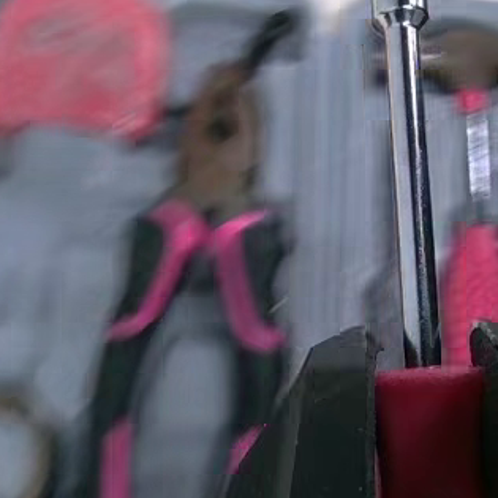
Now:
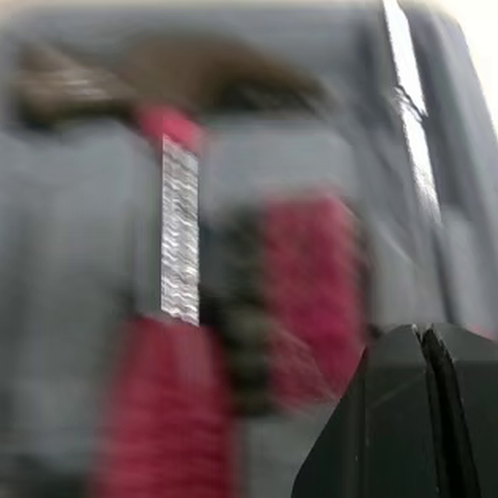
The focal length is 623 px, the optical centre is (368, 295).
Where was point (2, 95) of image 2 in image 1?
[369, 66]
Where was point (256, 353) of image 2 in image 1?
out of view
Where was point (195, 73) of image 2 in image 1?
[487, 61]
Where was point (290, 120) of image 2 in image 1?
out of view
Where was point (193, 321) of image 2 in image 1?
[490, 229]
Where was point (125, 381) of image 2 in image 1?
[460, 259]
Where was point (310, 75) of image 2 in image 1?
out of view
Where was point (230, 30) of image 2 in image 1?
out of view
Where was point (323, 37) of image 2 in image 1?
out of view
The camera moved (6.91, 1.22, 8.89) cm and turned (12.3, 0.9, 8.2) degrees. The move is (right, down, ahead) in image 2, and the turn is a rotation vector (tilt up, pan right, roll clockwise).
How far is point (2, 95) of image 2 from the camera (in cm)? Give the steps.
Same point in image 1: (369, 66)
Lens distortion: too large to triangulate
Estimated depth ~ 13.5 cm
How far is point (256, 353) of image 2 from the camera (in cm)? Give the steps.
Same point in image 1: out of view, so can't triangulate
Estimated depth ~ 11.5 cm
